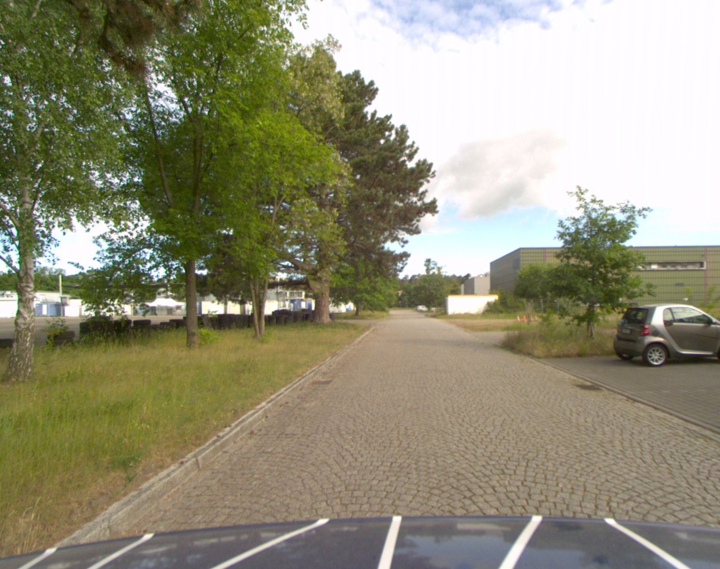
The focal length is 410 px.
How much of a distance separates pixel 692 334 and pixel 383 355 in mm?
8766

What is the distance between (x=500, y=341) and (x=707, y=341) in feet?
31.0

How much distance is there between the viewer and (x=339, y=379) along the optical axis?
979 cm

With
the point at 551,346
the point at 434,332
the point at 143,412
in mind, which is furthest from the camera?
the point at 434,332

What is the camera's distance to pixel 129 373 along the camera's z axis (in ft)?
28.7

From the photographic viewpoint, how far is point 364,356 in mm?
14088

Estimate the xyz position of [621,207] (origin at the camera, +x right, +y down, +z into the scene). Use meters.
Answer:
(8.51, -2.48, 12.83)

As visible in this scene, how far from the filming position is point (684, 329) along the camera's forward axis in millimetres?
9402

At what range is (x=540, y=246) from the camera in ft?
207

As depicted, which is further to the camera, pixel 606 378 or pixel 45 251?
pixel 606 378

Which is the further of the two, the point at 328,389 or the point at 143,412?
the point at 328,389

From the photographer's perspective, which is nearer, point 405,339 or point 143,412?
point 143,412

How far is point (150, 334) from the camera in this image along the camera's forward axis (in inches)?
590

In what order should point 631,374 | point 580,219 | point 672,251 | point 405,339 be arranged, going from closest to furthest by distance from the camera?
point 631,374
point 580,219
point 405,339
point 672,251

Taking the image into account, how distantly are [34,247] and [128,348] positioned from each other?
837 cm

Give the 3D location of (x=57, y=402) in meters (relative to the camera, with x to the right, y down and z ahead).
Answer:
(-4.40, 1.75, 6.46)

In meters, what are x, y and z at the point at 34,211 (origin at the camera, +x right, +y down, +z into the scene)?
(-5.07, -1.11, 7.14)

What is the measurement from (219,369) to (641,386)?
905 cm

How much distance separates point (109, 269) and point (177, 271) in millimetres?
2829

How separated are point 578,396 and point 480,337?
13.3 m

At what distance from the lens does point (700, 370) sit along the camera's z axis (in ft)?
30.7

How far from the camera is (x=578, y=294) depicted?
1280cm

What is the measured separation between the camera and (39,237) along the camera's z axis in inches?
278
